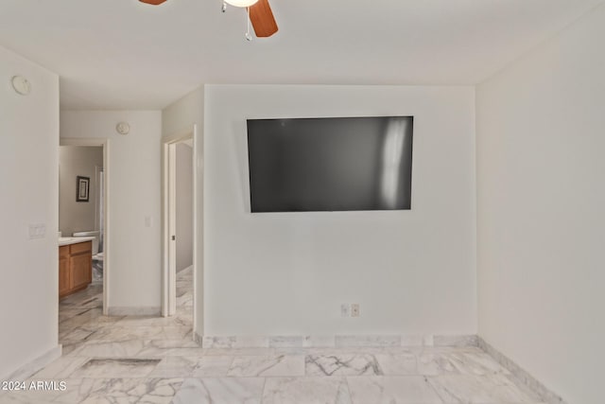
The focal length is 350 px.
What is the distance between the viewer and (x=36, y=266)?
2.66 m

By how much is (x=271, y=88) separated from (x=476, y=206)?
82.7 inches

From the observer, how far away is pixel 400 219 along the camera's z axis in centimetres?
313

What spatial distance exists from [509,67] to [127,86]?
125 inches

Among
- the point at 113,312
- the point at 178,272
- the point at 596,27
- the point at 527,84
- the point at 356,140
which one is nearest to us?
the point at 596,27

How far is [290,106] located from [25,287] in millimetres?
2469

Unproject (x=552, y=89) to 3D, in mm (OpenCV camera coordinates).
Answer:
(1579, -710, 2227)

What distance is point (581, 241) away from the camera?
2018 mm

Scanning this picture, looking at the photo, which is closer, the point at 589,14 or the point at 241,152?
the point at 589,14

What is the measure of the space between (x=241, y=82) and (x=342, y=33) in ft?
3.83

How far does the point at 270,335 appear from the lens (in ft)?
10.2

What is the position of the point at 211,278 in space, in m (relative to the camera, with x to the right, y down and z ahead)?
(-0.80, 0.67, 3.10)

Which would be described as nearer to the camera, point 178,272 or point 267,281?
point 267,281

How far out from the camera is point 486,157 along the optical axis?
297 centimetres

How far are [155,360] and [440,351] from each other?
239 cm

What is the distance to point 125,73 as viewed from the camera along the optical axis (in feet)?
9.23

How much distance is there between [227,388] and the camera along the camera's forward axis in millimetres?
2469

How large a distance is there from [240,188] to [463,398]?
2.28 metres

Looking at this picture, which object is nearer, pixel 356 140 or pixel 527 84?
pixel 527 84

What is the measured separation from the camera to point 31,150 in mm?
2621

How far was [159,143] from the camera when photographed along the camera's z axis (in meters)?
3.97

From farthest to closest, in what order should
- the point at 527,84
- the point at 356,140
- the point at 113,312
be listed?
the point at 113,312, the point at 356,140, the point at 527,84

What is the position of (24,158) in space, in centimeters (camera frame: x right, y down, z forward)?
(-202, -31, 255)
